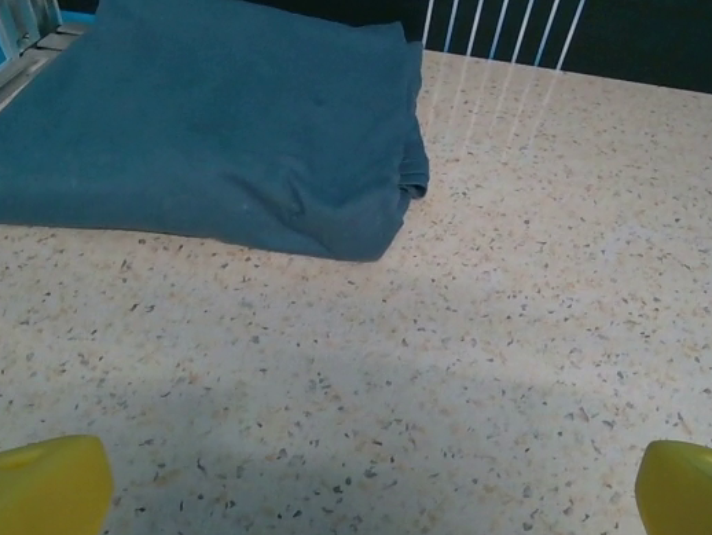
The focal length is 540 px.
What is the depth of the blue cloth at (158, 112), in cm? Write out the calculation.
Physical size ≈ 20.9 cm
Edges: (15, 98), (421, 139)
Size in the image = sqrt((421 - 15)^2 + (139 - 98)^2) = 408 px
Distance from the camera = focal length * physical size / size in the image = 540 * 20.9 / 408 = 27.7 cm
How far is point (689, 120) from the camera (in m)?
0.391
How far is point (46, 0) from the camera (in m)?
0.422
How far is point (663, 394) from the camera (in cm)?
21.4
